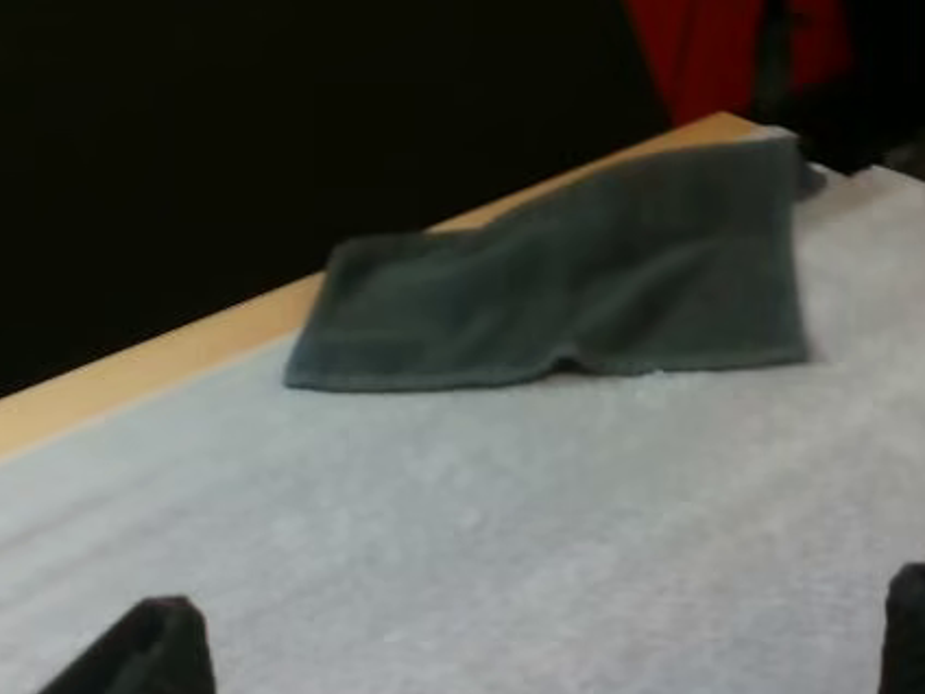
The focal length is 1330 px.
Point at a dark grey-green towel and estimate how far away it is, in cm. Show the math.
Pixel: (655, 262)
Edge pixels: (323, 285), (791, 250)
Apparent span = √((791 − 323)² + (285 − 250)²) = 469 px
Real span ≈ 27.1 cm
Distance = focal length × real span ÷ apparent span = 1330 × 27.1 ÷ 469 = 76.9 cm
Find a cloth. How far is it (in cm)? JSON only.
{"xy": [557, 612], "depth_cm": 54.2}
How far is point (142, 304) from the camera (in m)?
1.114
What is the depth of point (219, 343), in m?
0.741
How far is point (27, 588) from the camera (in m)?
0.588
